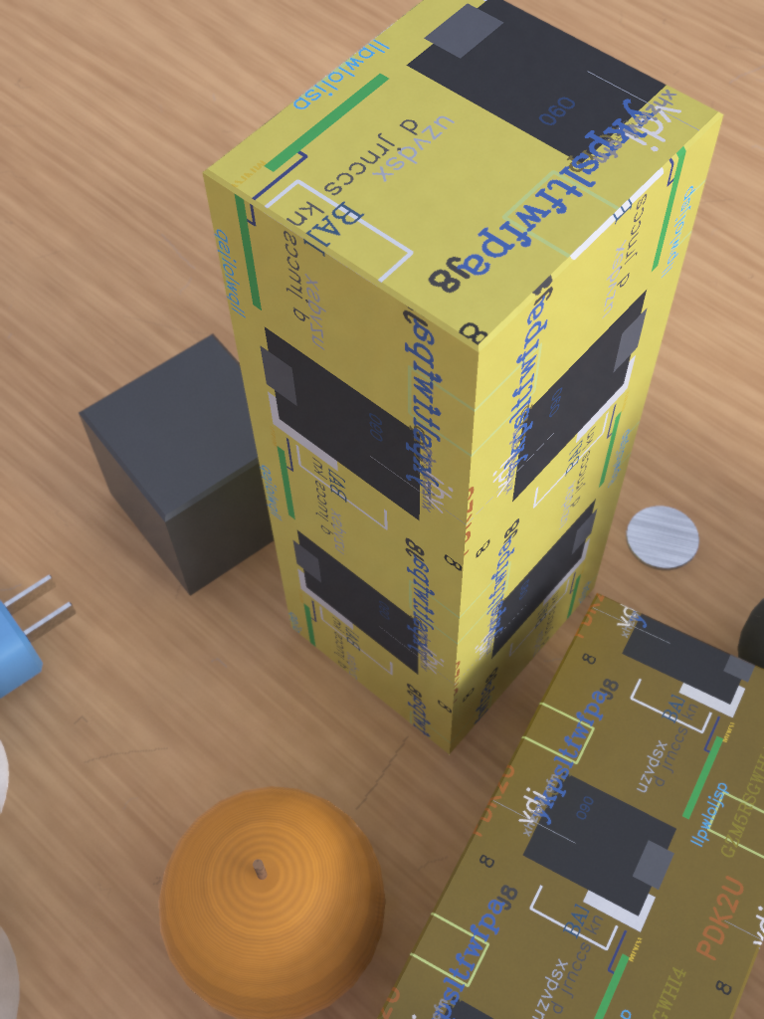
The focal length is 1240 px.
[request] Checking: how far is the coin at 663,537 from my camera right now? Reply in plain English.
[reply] It's roughly 16.6 inches from the lens.
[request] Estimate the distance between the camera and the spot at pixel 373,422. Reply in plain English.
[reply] The camera is 10.3 inches from the spot at pixel 373,422.
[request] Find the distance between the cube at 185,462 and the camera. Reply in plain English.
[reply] The camera is 15.1 inches from the cube at 185,462.
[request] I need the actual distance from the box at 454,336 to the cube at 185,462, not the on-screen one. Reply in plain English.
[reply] Just about 7.3 inches.
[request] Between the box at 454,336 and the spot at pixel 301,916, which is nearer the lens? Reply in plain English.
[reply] The box at 454,336, I think.
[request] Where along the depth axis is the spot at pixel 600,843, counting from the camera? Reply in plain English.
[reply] The spot at pixel 600,843 sits about 12.1 inches away.
